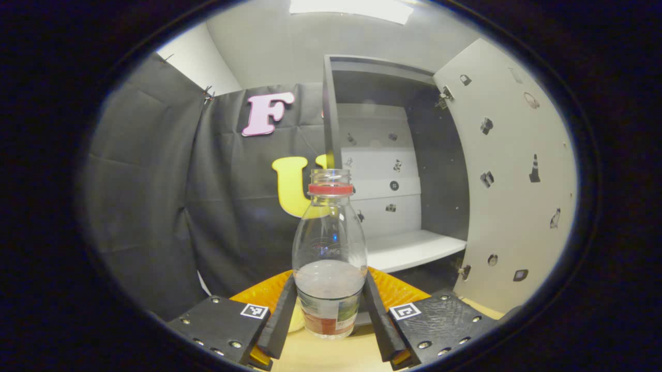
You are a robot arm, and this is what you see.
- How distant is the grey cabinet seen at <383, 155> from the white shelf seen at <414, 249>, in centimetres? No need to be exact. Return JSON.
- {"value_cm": 43}
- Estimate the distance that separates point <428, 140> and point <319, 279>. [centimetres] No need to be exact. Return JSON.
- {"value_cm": 66}
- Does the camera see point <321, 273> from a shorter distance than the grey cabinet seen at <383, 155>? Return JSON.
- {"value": true}
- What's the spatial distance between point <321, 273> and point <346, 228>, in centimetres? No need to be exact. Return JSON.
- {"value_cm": 4}
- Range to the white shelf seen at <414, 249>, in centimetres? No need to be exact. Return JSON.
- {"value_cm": 42}
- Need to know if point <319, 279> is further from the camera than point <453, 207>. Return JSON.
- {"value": false}
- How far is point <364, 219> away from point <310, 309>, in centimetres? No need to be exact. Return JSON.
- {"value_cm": 53}
